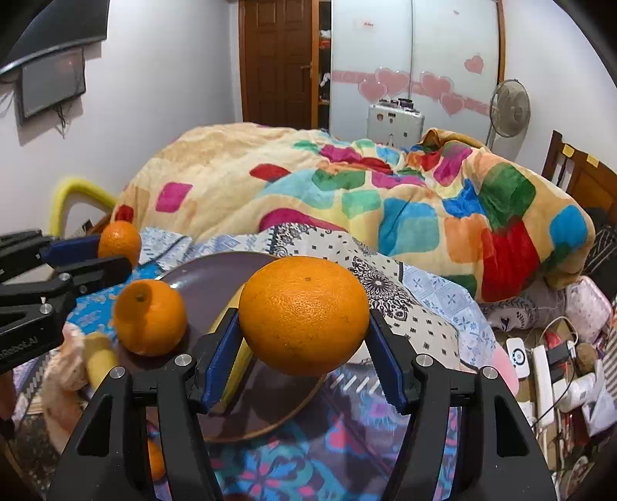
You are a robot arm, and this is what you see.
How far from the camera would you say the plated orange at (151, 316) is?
The plated orange at (151, 316) sits about 0.146 m away.
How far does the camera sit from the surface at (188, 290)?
The surface at (188, 290) sits about 0.229 m away.
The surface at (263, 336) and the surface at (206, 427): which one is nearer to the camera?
The nearer one is the surface at (263, 336).
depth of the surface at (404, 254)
Approximately 0.375 m.
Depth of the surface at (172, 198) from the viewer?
0.471 m or so.
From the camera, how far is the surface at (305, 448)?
The camera is 0.122 m from the surface at (305, 448).
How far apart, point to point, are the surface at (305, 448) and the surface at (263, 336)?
It comes to 0.102 m.
